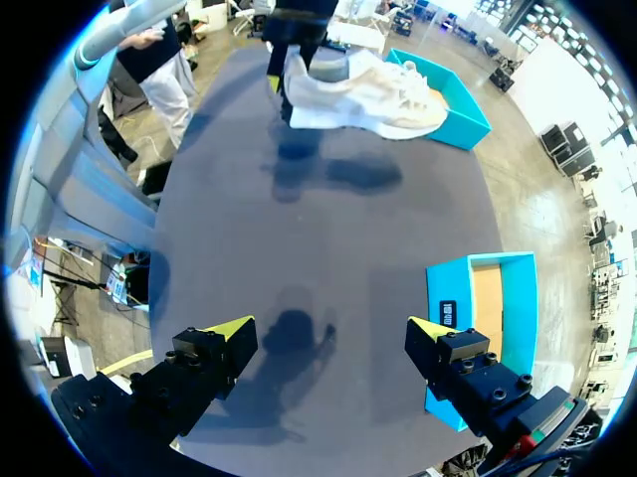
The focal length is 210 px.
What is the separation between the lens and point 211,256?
1.251 feet

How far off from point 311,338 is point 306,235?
0.207m

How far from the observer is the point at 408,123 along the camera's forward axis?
0.277m

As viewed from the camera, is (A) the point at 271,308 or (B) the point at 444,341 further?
(A) the point at 271,308

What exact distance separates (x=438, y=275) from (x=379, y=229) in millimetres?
165

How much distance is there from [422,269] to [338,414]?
0.379m

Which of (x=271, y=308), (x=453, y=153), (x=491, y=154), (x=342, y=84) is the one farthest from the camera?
(x=491, y=154)

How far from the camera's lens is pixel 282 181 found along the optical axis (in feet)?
1.457

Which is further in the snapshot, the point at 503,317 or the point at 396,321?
the point at 503,317

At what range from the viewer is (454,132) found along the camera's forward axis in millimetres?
510

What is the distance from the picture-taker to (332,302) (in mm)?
400

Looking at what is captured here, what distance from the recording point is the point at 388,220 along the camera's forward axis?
1.514ft

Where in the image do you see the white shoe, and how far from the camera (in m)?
[368,99], 0.247 m

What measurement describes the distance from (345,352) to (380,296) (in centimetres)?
13.5

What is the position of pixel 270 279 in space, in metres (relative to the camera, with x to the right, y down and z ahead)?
(-0.121, 0.069, 0.392)

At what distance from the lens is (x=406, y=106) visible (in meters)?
0.261

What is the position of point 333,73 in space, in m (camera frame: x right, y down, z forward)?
(0.002, -0.246, 0.226)

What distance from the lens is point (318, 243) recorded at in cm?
42.4
